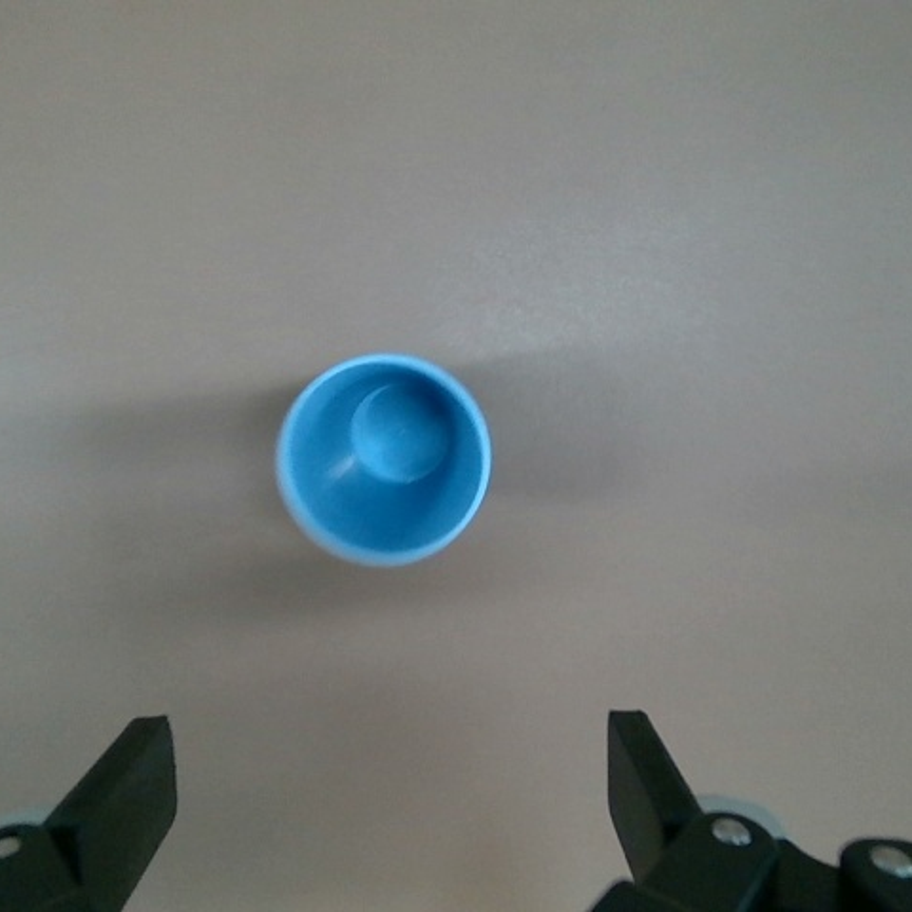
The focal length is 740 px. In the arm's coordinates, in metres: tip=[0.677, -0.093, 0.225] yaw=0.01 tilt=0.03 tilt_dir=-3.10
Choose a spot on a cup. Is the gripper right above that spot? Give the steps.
Cup: pixel (382, 456)
Going straight down, the gripper lands at: (427, 520)
Error right in the image ≈ -0.024 m
Error up in the image ≈ 0.034 m
Image right, in the arm's axes = (cos(yaw), sin(yaw)) = (cos(0.01), sin(0.01)) = (1.000, 0.010)
Image up, in the arm's axes = (-sin(yaw), cos(yaw)) = (-0.010, 1.000)
Move = error right × image right + error up × image up = -0.024 × (1.000, 0.010) + 0.034 × (-0.010, 1.000) = (-0.024, 0.034) m
New position = tip + move = (0.677, -0.093) + (-0.024, 0.034) = (0.653, -0.059) m
Length of the move = √((-0.024)² + 0.034²) = 0.042 m
Lined up (within 0.02 m)? 0.042 ≥ 0.02, so no
